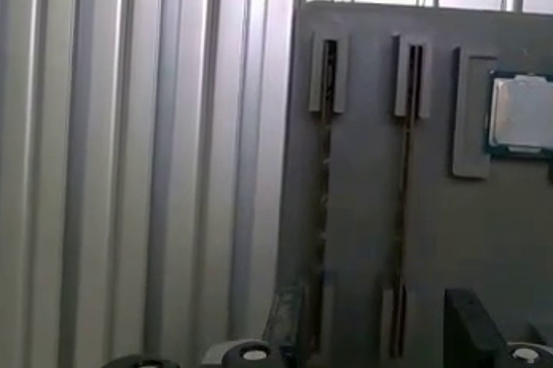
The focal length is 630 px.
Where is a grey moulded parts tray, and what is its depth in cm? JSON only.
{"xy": [541, 236], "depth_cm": 28.6}
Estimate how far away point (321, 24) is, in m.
0.28
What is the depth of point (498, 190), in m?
0.28
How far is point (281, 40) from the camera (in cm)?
28.7
